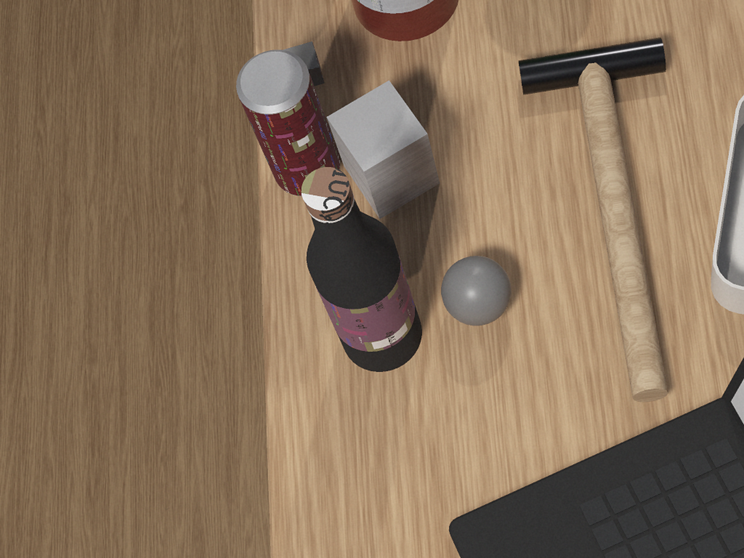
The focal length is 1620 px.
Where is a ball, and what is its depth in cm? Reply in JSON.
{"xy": [476, 290], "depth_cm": 114.9}
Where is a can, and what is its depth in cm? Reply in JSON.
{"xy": [286, 117], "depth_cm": 114.8}
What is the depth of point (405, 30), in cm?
129.0
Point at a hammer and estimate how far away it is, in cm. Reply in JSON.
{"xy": [613, 187], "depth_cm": 119.2}
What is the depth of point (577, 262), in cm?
119.9
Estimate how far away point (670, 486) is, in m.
1.105
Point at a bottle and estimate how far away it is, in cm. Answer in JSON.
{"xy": [359, 276], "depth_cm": 105.2}
